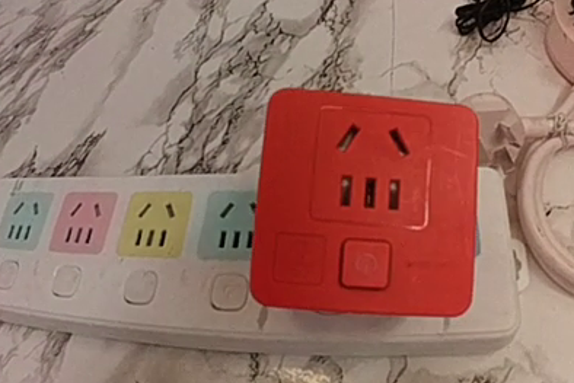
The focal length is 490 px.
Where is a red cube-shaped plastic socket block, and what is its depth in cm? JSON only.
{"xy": [364, 220], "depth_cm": 12.7}
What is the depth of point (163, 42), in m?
0.334
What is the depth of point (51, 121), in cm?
30.0
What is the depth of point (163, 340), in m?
0.191
